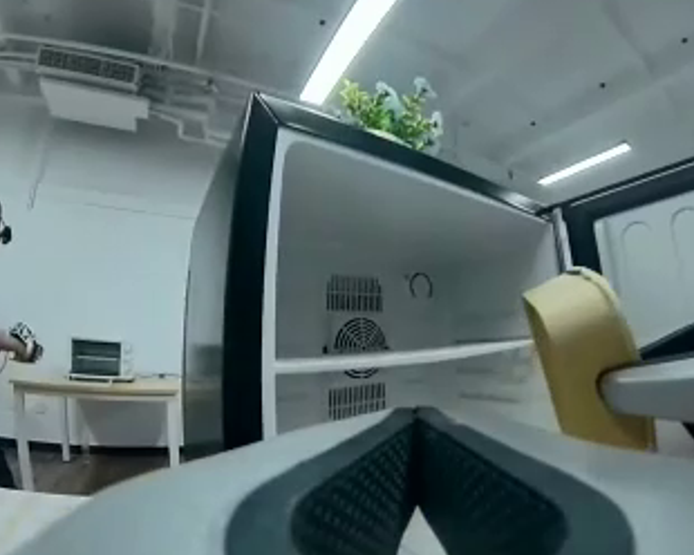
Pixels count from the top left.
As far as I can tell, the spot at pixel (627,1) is 173.6 centimetres from the camera.
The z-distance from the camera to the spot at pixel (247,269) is 19.2 centimetres.
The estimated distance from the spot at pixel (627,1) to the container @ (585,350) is 364.8 centimetres.
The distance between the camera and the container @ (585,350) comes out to 16.3 centimetres.
